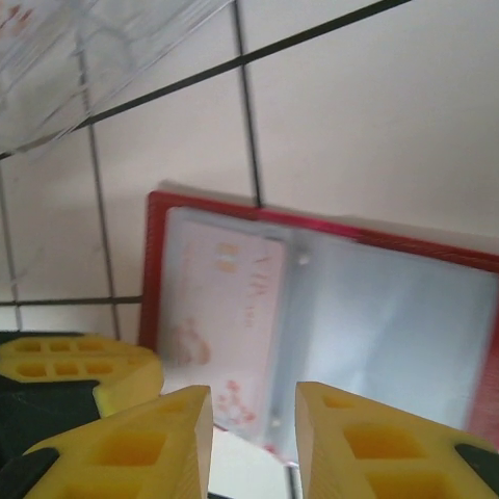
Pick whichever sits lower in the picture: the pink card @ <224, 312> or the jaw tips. The jaw tips.
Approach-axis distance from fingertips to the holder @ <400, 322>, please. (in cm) 5.2 centimetres.
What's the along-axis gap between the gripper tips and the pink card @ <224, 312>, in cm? 8.1 centimetres.
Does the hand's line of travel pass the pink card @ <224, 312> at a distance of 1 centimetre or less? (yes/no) No.
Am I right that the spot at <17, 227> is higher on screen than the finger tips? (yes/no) Yes.
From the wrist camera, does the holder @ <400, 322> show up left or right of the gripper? Right.
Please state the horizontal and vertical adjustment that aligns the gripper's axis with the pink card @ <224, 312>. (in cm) 1.1 centimetres left / 3.0 centimetres down.
